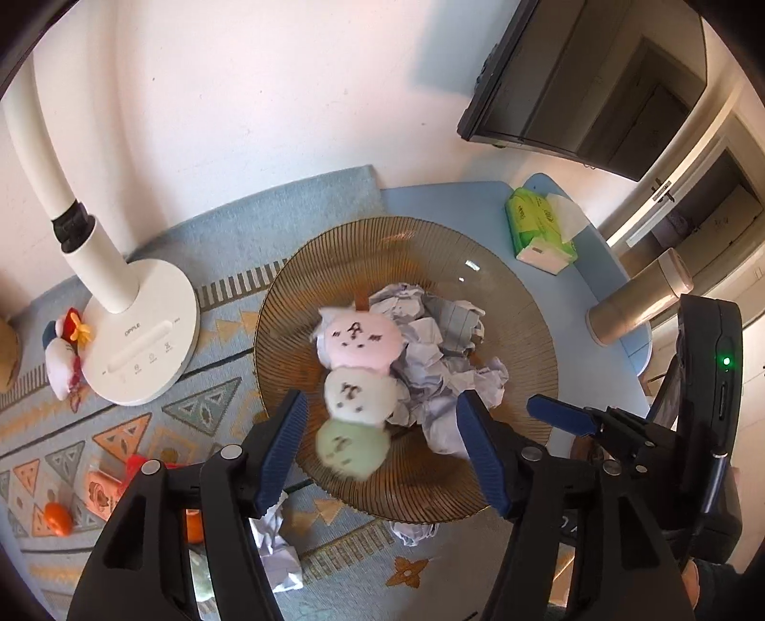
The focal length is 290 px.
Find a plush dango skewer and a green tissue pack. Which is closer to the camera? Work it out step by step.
Plush dango skewer: at (359, 377), depth ~ 18.9 cm
Green tissue pack: at (540, 224), depth ~ 38.1 cm
Comparison: 18.9 < 38.1
Answer: plush dango skewer
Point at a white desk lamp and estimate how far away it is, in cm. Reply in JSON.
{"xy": [143, 334], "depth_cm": 21.3}
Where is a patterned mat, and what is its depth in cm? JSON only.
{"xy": [201, 415], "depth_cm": 21.6}
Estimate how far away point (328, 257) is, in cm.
25.1
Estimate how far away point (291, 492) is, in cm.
20.9
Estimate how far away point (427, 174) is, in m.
0.417
